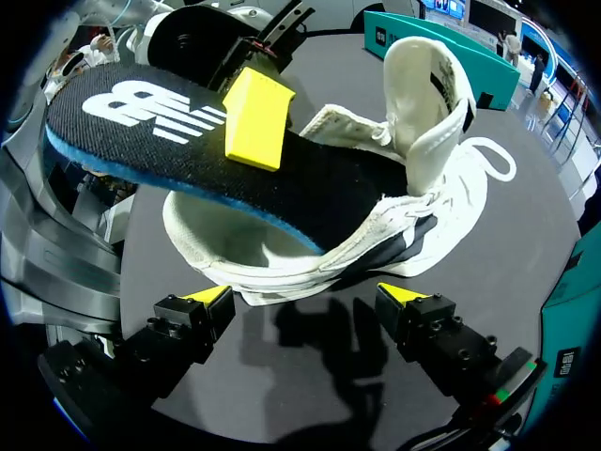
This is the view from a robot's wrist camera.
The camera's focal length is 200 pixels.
what is distance of the surface at [376, 287] to the camera
16.8 cm
How far is the surface at [392, 308] from where the picture was taken?
8.8 cm
10 cm: is the surface at [418, 326] farther than that from the camera? Answer yes or no.
no
From this vantage point, how far off is the surface at [163, 309]?
6.2 cm
